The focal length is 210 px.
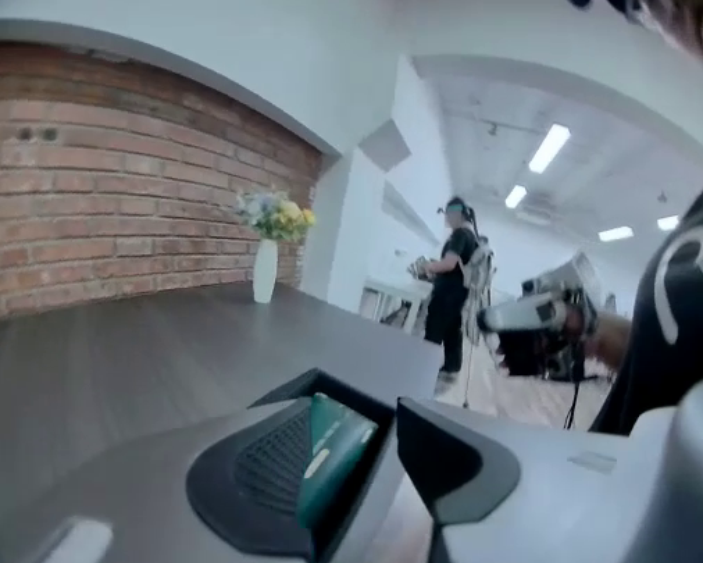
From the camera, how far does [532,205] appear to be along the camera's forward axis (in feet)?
12.699

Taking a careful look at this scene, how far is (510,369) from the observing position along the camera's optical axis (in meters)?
0.198

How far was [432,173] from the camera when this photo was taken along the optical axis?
2382 millimetres

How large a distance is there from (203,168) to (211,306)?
45.1 centimetres

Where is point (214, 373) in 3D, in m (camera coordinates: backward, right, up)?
(-0.313, -0.246, -0.159)

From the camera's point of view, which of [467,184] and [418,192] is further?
[467,184]

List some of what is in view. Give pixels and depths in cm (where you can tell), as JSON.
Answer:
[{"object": "white vase", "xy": [264, 271], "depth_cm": 65.2}, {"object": "brick wall", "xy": [86, 214]}]

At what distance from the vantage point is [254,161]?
724 mm

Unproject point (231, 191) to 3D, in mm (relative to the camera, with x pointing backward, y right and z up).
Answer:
(-682, -435, 336)

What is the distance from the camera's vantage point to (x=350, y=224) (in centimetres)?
109.8

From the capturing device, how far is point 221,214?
678 mm

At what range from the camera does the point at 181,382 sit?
0.264 meters

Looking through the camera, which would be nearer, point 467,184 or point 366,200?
point 366,200

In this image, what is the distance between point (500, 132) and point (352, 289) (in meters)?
3.186

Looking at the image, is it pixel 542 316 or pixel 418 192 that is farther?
pixel 418 192

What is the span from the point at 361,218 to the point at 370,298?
1.037m

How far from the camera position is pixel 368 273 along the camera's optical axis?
5.879 feet

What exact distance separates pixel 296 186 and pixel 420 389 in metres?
0.968
